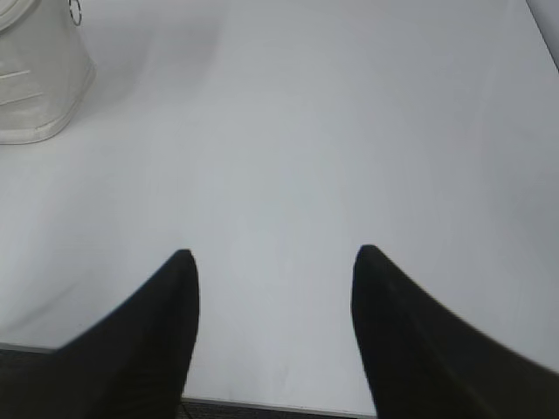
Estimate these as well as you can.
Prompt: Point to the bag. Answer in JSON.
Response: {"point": [40, 78]}

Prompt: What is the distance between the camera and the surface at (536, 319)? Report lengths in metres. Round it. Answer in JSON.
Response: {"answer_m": 0.33}

